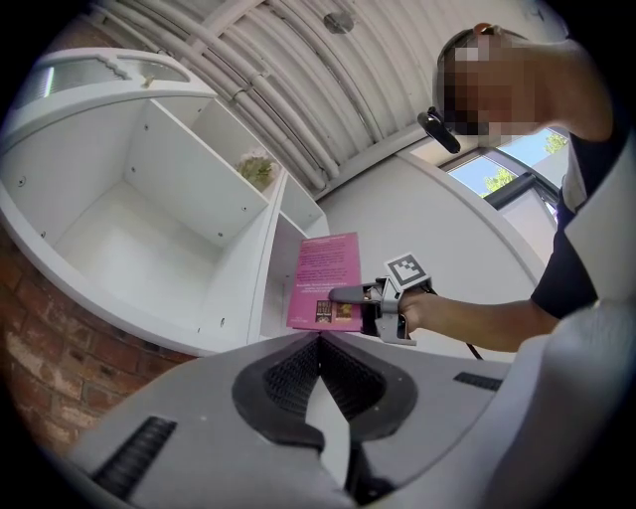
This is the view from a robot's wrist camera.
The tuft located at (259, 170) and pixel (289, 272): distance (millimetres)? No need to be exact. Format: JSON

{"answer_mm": 396}

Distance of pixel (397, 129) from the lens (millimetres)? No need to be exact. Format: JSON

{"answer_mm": 1306}

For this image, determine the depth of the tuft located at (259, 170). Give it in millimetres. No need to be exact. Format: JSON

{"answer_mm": 469}

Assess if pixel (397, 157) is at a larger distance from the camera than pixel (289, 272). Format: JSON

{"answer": true}

